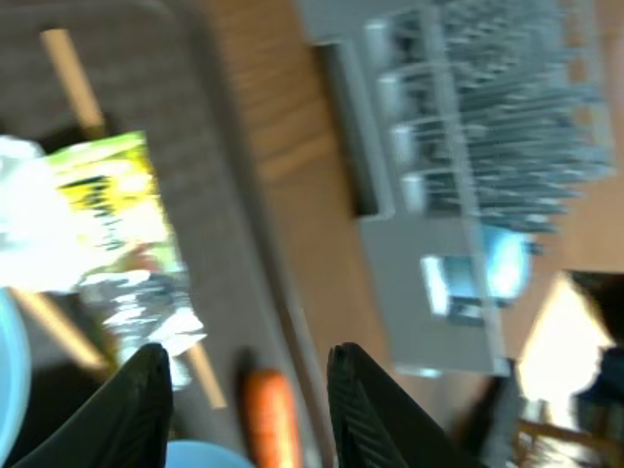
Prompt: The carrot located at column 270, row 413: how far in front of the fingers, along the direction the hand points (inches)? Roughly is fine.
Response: approx. 6 inches

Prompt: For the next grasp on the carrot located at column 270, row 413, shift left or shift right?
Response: right

